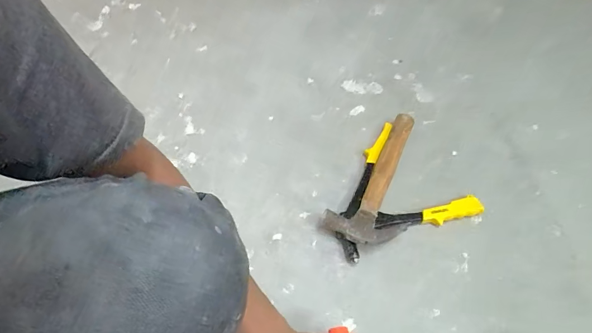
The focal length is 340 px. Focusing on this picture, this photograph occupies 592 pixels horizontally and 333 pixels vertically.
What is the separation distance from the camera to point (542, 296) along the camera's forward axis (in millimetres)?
527

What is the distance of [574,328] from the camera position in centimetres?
50.3

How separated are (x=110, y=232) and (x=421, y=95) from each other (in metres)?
0.690

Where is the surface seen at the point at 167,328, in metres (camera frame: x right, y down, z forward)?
(-0.058, 0.073, 0.153)

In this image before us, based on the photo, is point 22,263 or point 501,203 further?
point 501,203

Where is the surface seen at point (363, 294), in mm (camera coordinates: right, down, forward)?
(104, 197, 524)

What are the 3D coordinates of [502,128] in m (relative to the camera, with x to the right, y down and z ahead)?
(0.414, -0.076, 0.680)

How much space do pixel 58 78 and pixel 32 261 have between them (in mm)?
116

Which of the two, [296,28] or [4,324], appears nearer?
[4,324]

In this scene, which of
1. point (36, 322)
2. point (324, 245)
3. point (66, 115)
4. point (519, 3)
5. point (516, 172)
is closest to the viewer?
point (36, 322)

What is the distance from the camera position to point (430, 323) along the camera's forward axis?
0.499 m

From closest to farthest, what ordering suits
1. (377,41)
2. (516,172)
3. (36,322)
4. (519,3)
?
(36,322), (516,172), (519,3), (377,41)

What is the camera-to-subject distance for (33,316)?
14.6 cm

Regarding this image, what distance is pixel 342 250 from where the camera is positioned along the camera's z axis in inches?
21.94

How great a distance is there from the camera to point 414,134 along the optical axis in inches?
26.45

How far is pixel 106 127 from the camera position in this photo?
9.79 inches

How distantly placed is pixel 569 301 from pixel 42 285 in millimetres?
677

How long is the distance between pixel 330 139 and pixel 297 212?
0.170 m

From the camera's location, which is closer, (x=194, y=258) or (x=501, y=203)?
(x=194, y=258)

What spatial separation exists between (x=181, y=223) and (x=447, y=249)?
49.6 centimetres

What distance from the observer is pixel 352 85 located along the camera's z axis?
748 millimetres

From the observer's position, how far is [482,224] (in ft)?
1.885

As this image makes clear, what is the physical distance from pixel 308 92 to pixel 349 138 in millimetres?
149
